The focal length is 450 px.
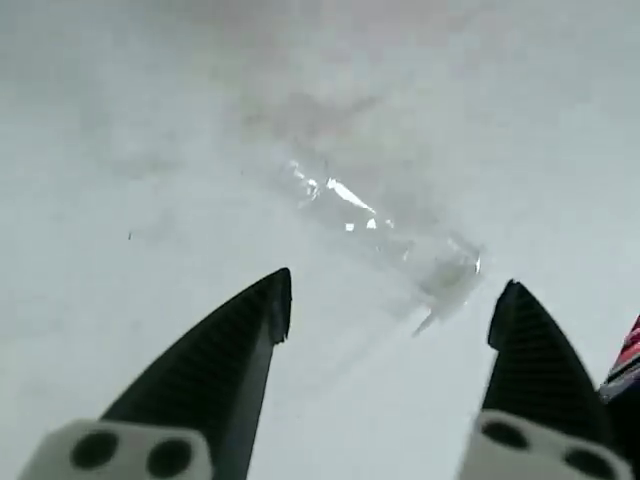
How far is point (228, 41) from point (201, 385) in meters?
0.129

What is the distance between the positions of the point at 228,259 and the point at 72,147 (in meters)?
0.081

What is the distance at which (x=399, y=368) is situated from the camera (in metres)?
0.312

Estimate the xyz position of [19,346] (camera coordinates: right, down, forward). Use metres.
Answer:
(-0.134, 0.046, 0.195)

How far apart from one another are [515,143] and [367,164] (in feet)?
0.308

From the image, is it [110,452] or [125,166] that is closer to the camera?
[110,452]

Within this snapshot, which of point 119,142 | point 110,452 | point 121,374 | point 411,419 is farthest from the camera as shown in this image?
point 411,419

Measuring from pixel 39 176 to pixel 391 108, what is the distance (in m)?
0.146

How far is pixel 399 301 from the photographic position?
0.912 feet

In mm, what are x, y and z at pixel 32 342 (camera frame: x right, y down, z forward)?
(-129, 44, 197)

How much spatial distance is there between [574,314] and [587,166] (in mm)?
150

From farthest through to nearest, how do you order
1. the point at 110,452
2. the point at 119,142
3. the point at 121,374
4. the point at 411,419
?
the point at 411,419, the point at 121,374, the point at 119,142, the point at 110,452

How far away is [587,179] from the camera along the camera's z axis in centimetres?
29.8

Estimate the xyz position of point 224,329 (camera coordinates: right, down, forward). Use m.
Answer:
(-0.025, 0.022, 0.109)

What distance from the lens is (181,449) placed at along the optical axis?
0.074 metres

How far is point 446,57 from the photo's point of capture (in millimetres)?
207

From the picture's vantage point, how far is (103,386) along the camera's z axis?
0.732 feet

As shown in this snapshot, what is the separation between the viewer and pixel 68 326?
200 mm

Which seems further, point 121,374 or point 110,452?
point 121,374

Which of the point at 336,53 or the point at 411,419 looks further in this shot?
the point at 411,419

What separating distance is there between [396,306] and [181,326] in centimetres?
12.8

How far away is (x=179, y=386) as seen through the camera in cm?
9.0

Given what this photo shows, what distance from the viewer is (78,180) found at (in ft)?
0.558
